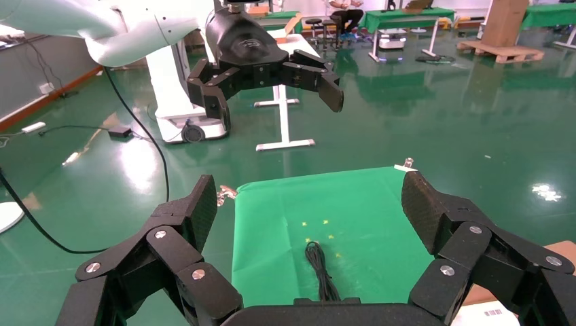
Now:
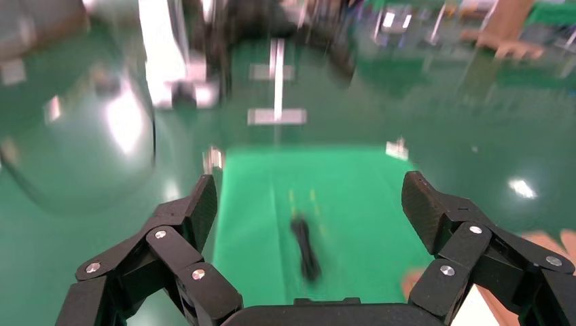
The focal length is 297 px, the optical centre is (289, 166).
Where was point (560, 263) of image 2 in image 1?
on the gripper
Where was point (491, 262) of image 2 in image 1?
on the gripper
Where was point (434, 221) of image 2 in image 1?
on the gripper
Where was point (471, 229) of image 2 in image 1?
on the gripper
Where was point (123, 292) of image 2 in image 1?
on the gripper
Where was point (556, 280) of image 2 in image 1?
on the gripper
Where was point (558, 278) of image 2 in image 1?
on the gripper
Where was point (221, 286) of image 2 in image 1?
on the gripper
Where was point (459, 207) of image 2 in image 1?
on the gripper
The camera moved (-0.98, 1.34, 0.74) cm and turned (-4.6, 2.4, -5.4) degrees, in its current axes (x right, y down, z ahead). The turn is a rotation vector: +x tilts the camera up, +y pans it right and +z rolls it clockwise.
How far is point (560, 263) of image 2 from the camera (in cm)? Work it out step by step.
Same point in image 1: it moves with the camera, so can't triangulate
Depth by eye ~ 8.6 cm
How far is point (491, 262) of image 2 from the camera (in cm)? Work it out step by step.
Same point in image 1: it moves with the camera, so can't triangulate
Depth by eye ~ 9.4 cm
